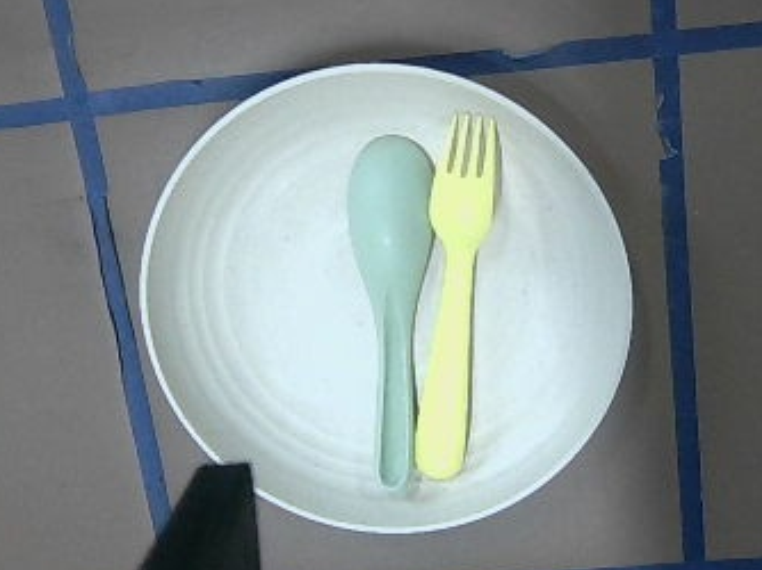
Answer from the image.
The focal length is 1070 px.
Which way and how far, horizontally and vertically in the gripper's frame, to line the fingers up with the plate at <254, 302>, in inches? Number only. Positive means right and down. [-4.8, 2.1]
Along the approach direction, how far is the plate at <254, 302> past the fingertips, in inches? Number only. 11.5
